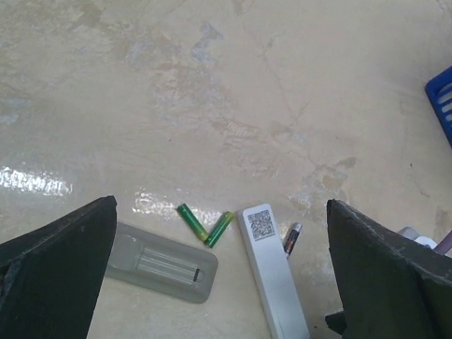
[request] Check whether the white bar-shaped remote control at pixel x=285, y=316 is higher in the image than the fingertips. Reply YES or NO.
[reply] NO.
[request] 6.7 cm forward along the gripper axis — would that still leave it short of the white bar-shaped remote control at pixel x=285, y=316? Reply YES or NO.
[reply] NO
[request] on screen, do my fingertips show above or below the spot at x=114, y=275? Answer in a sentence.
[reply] In the picture, the fingertips are above the spot at x=114, y=275.
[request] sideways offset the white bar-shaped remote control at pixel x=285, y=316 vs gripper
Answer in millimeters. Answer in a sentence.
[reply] The TCP must translate sideways to align with the white bar-shaped remote control at pixel x=285, y=316, by 55 mm to the right.
